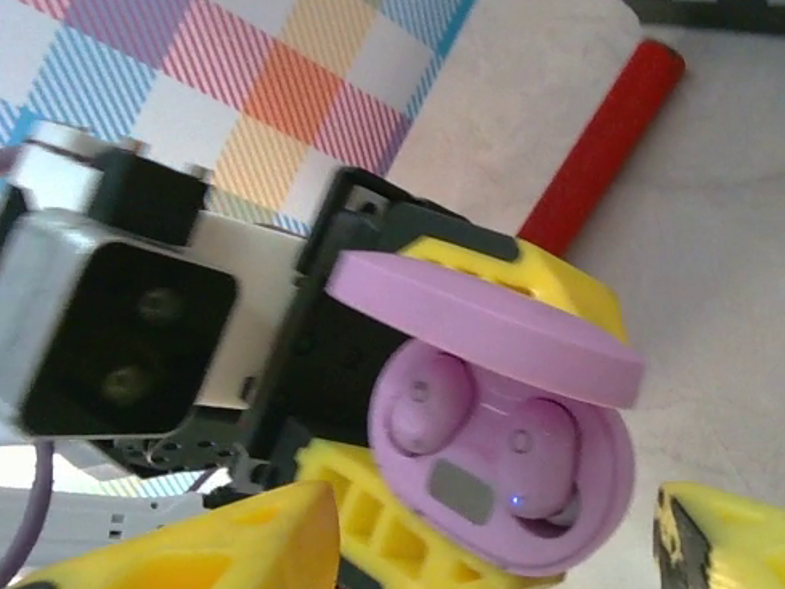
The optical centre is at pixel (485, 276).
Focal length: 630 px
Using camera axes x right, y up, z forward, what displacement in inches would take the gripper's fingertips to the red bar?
(3.2, 5.1, 14.6)

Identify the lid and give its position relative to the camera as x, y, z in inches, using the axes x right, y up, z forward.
(0.0, -0.3, 3.7)

